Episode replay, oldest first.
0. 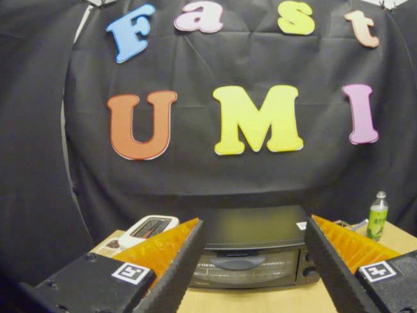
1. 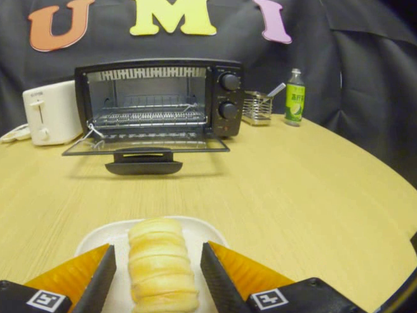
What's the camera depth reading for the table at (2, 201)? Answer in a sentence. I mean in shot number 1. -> Seen from the camera, the table at (2, 201) lies at a depth of 19.3 centimeters.
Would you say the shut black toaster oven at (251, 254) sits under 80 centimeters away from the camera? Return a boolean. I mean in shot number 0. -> true
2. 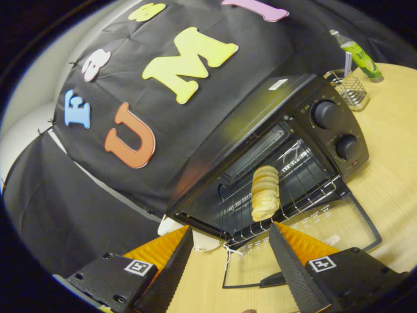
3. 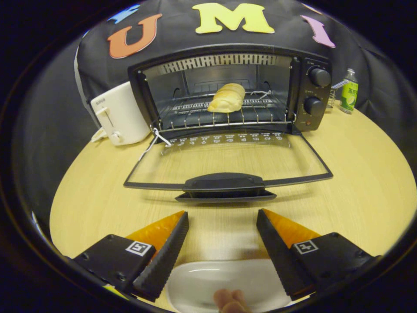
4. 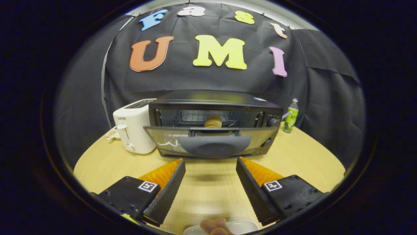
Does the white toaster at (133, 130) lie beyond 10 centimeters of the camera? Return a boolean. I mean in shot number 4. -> true
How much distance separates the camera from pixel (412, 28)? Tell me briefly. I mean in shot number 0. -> Pixel (412, 28) lies at roughly 53.4 centimeters from the camera.
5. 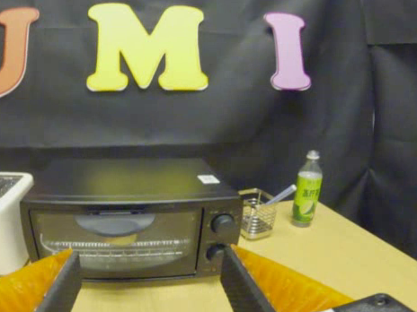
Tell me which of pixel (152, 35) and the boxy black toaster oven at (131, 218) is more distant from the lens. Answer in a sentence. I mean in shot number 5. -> Of pixel (152, 35) and the boxy black toaster oven at (131, 218), the more remote from the camera is pixel (152, 35).
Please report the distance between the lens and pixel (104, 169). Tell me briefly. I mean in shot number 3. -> The depth of pixel (104, 169) is 27.2 centimeters.
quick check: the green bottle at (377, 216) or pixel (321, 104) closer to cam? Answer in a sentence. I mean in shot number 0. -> Looking at the green bottle at (377, 216) and pixel (321, 104), what sits nearer the lens is the green bottle at (377, 216).
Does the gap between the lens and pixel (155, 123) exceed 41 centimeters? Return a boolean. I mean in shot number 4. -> false
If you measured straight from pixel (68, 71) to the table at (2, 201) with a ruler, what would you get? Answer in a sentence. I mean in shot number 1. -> The real-world distance between pixel (68, 71) and the table at (2, 201) is approximately 66.0 centimeters.
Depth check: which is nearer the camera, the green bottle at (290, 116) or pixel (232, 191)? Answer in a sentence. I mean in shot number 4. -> Looking at the green bottle at (290, 116) and pixel (232, 191), the camera sits closer to pixel (232, 191).
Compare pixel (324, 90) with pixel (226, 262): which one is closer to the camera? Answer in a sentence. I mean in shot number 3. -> Of pixel (324, 90) and pixel (226, 262), the shallower in depth is pixel (226, 262).
